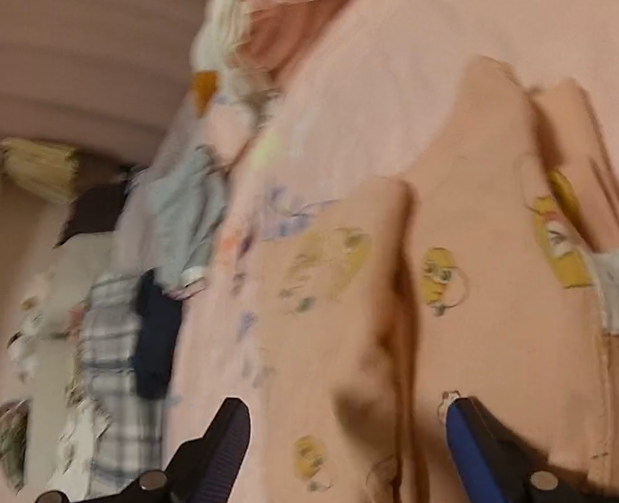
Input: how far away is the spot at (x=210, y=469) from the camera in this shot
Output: 7.7 centimeters.
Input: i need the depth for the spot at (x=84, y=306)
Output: 112.4 centimeters.
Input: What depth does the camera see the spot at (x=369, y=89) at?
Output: 28.5 centimeters.
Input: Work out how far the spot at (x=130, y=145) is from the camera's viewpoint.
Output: 159.3 centimeters.
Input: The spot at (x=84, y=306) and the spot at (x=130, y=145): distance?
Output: 81.8 centimeters.
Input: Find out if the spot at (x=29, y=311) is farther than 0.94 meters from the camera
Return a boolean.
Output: True
